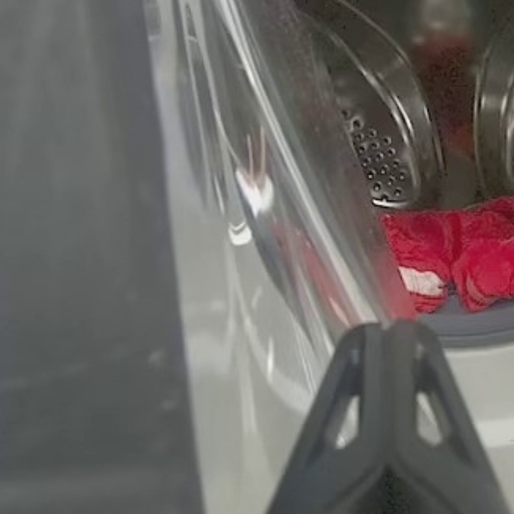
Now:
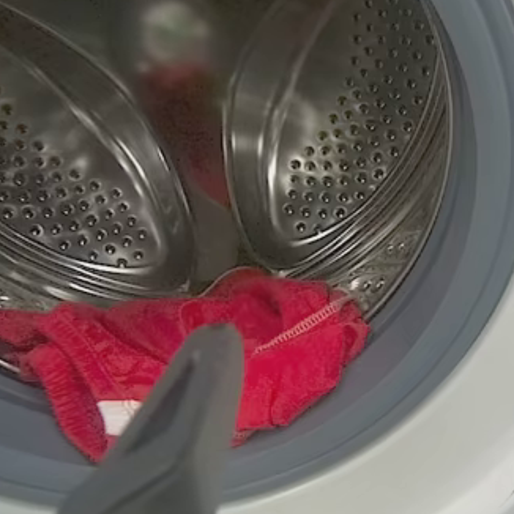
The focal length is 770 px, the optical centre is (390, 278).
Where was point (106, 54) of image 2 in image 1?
[393, 29]
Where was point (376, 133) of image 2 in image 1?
out of view
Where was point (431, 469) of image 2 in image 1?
out of view
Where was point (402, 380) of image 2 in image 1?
out of view
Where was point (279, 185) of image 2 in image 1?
out of view
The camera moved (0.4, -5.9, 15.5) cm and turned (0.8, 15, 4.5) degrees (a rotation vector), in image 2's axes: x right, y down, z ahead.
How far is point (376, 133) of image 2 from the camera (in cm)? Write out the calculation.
Same point in image 1: out of view, so can't triangulate
Depth ≈ 69.9 cm
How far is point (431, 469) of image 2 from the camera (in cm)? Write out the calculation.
Same point in image 1: out of view, so can't triangulate
Depth ≈ 42.2 cm
